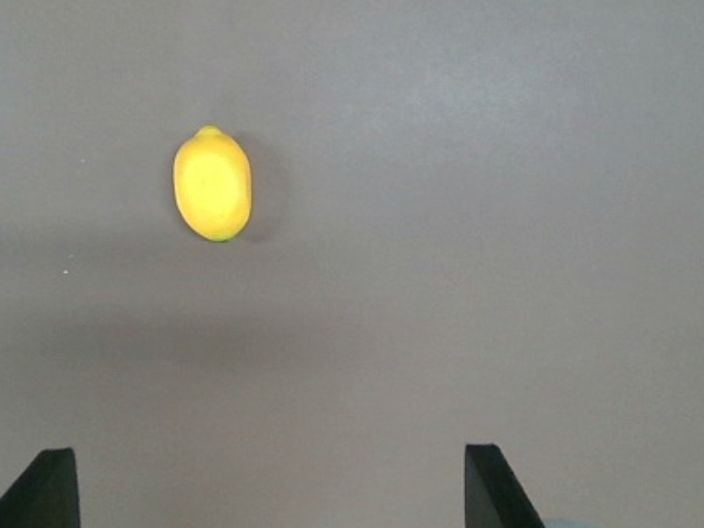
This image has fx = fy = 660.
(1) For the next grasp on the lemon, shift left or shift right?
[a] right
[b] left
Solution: b
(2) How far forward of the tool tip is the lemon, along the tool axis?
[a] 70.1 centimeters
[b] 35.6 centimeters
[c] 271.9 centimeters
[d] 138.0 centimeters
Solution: b
